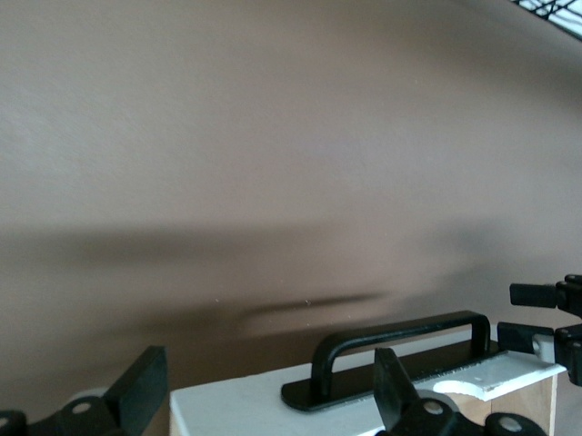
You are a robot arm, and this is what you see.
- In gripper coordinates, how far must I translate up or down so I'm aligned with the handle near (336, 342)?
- Move the gripper 25 millimeters down.
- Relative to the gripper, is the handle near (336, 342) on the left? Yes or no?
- No
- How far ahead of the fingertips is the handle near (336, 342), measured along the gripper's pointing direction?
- Close to 69 millimeters.
